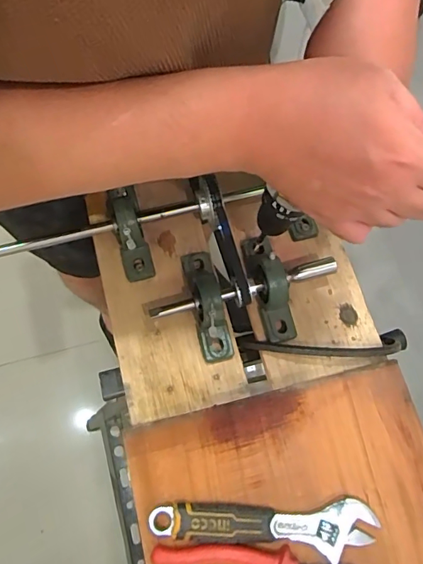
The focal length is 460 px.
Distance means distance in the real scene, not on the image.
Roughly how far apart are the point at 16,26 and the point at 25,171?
0.090 m

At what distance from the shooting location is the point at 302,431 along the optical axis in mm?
453

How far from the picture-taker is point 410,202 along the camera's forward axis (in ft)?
0.952

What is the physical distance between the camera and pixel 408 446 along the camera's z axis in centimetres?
45.2

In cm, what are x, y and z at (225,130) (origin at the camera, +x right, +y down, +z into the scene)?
(0.8, -8.9, 26.4)

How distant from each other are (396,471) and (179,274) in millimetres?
302

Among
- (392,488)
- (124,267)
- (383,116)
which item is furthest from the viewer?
(124,267)

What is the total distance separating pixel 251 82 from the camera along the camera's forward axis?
0.255 meters

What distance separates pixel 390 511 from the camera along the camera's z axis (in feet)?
1.423

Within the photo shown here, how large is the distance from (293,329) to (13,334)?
0.997 metres

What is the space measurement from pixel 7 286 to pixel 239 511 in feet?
3.527

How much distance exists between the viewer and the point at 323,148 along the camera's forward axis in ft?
0.870

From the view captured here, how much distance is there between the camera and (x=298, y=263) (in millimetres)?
538

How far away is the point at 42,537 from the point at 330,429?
0.995m

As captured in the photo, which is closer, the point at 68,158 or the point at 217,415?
the point at 68,158

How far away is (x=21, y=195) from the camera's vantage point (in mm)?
268

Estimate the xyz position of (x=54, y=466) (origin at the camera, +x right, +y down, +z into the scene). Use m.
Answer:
(-0.408, 0.480, 1.212)

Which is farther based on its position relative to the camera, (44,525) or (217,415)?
(44,525)

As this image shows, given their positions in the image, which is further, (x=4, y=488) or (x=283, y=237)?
(x=4, y=488)

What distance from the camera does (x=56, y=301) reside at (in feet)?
4.311

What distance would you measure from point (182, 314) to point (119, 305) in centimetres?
7.2

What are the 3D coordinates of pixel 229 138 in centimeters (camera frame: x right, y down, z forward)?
(1.0, -8.5, 26.6)

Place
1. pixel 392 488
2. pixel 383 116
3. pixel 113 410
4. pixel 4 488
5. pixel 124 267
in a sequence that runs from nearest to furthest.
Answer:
pixel 383 116
pixel 392 488
pixel 124 267
pixel 113 410
pixel 4 488
